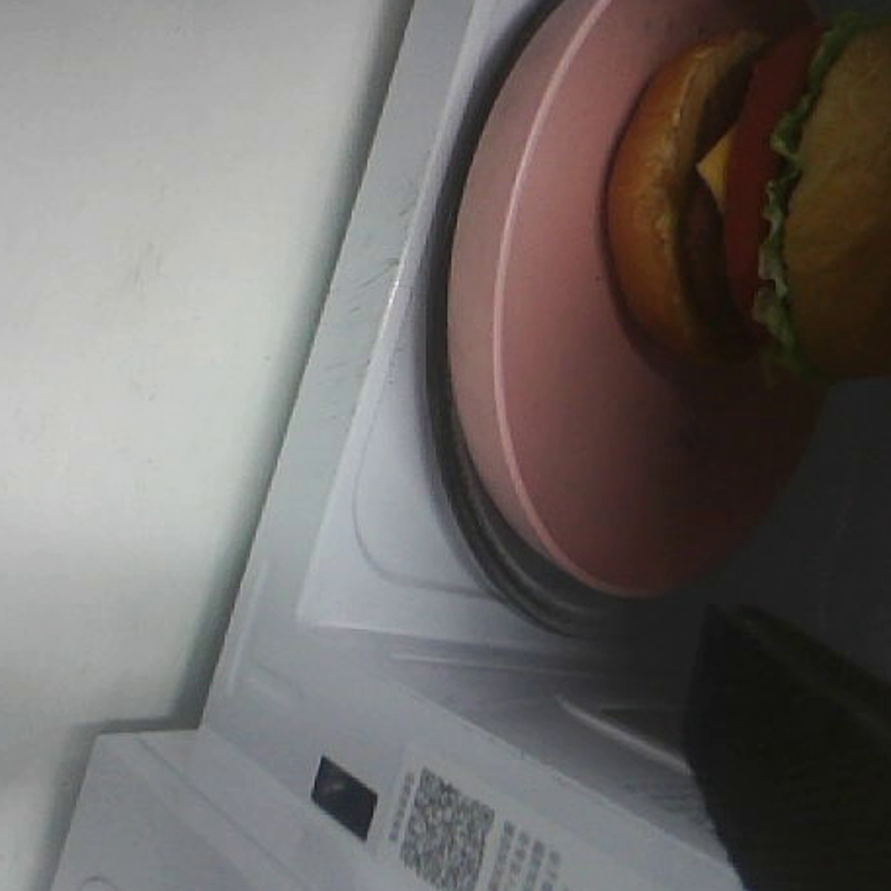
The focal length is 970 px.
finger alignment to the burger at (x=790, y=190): 131 mm right, 37 mm up
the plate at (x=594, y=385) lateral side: right
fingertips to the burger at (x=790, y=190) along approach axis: 169 mm
